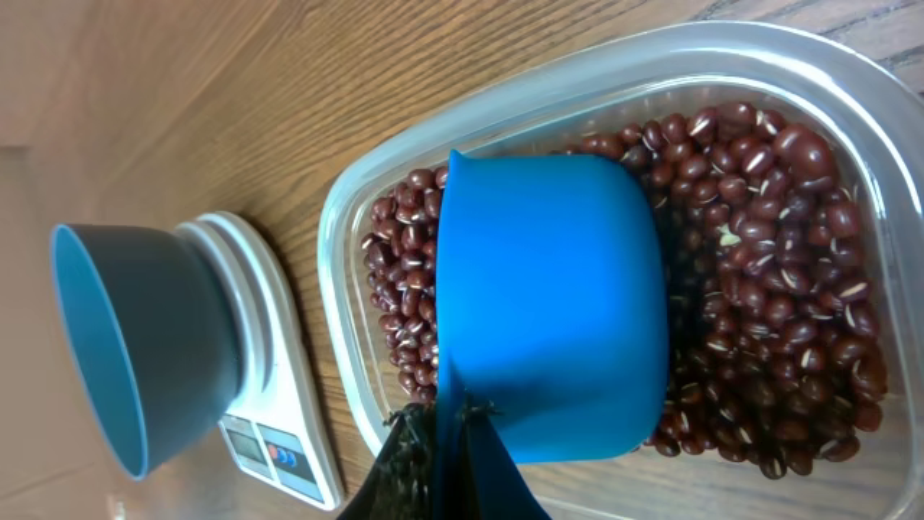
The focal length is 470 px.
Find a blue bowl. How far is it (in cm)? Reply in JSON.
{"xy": [146, 311], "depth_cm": 25.0}
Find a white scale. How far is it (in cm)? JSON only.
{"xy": [270, 425], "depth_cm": 34.3}
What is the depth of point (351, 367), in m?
0.17
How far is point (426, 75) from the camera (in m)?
0.21
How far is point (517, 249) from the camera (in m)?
0.10
